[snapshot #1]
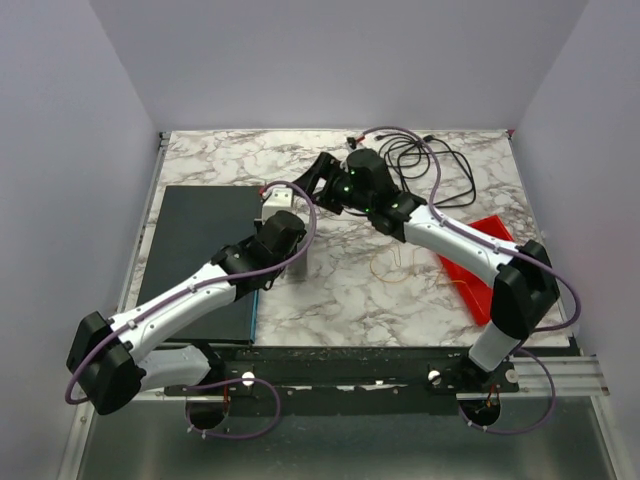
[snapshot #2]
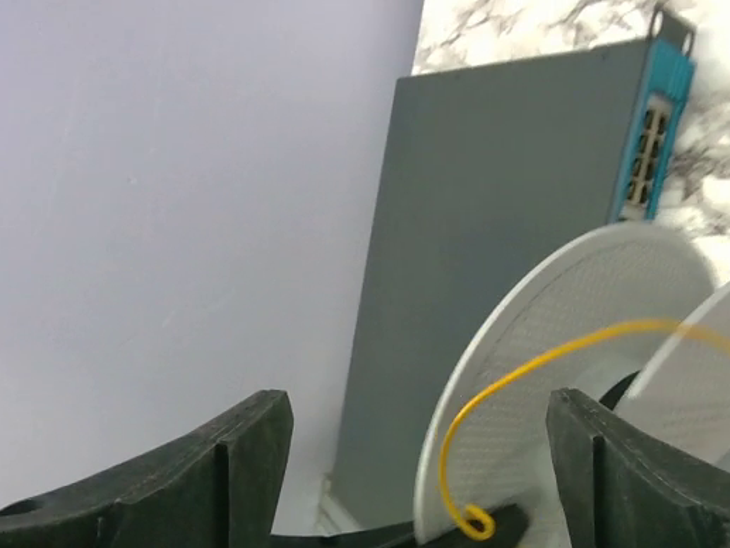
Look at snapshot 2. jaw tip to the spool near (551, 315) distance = 77mm
